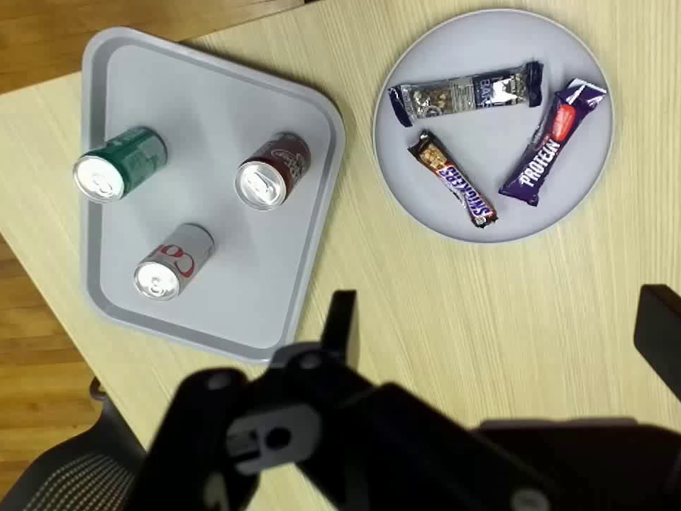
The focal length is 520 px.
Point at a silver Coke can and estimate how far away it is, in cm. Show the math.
Pixel: (184, 255)
Edges: (143, 294), (206, 231)
Size in the image = √((206 - 143)² + (294 - 231)²) = 89 px
True size ≈ 10.6 cm
Depth = focal length × true size / size in the image = 520 × 10.6 / 89 = 61.9 cm
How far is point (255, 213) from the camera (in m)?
0.662
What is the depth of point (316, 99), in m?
0.576
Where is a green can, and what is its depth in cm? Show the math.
Pixel: (137, 156)
Edges: (79, 189), (163, 141)
Size in the image = √((163 - 79)² + (189 - 141)²) = 97 px
True size ≈ 11.1 cm
Depth = focal length × true size / size in the image = 520 × 11.1 / 97 = 59.5 cm
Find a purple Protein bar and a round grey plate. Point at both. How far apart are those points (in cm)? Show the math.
Purple Protein bar: pixel (545, 148), depth ≈ 56.2 cm
Round grey plate: pixel (487, 135), depth ≈ 59.0 cm
Difference across the image ≈ 6.1 cm
Depth difference = 59.0 - 56.2 = 2.8 cm
Total distance = √(difference across the image² + depth difference²) = √(6.1² + 2.8²) = 6.7 cm
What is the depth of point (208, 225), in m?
0.675
